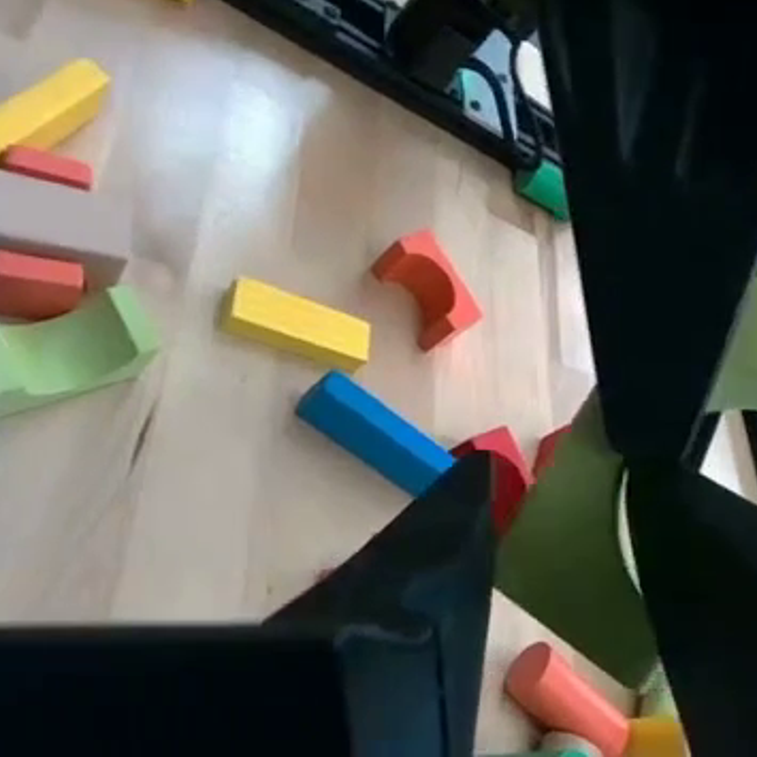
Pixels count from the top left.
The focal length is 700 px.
Suppose someone at the camera is told the yellow block at (276, 318) is leftward of the green arch block at (24, 365). Were they told the truth?
No.
From the camera's view, which way would the green arch block at (24, 365) have to be slid to move it toward the gripper, left or right?
Right.
